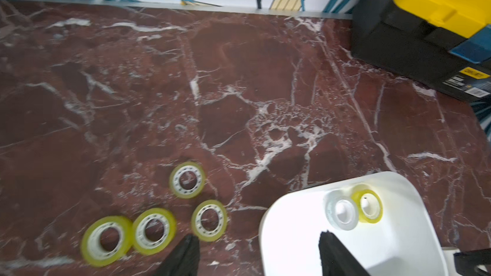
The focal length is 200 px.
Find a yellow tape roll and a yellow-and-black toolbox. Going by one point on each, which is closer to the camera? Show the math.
Yellow tape roll: at (207, 235), depth ≈ 25.3 cm
Yellow-and-black toolbox: at (448, 12), depth ≈ 30.5 cm
Depths: 25.3 < 30.5
Closer to the camera: yellow tape roll
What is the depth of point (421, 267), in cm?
28.1
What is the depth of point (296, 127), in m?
0.352
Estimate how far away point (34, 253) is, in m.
0.223
